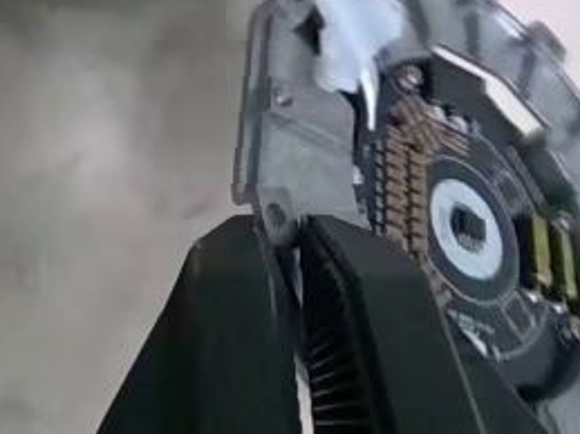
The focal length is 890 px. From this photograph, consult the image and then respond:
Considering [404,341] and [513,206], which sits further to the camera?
[513,206]

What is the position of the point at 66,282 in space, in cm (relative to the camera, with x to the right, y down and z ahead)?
(-3.6, 1.1, 13.9)

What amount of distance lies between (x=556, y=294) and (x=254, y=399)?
86 millimetres

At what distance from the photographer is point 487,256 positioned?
0.138 m

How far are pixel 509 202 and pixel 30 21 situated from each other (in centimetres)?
8.0

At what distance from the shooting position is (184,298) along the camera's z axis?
78 mm

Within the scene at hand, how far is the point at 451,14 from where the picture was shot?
14.4 centimetres

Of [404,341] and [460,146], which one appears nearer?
[404,341]

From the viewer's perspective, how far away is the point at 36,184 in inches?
5.26

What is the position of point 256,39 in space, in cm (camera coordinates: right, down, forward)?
(-0.5, -2.4, 11.7)

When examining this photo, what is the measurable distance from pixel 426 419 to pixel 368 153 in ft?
0.206

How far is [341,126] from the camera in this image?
120mm

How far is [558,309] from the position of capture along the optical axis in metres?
0.141

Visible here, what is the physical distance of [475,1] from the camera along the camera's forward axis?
0.487 ft

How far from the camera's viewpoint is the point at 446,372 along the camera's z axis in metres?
0.071

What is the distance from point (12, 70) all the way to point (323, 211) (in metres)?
0.053

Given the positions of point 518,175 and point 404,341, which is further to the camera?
point 518,175

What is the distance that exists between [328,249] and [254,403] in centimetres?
2.3

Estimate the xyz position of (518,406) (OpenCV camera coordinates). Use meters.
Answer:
(0.017, 0.014, 0.071)

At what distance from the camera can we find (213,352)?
7.0 centimetres

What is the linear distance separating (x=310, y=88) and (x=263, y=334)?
0.053m
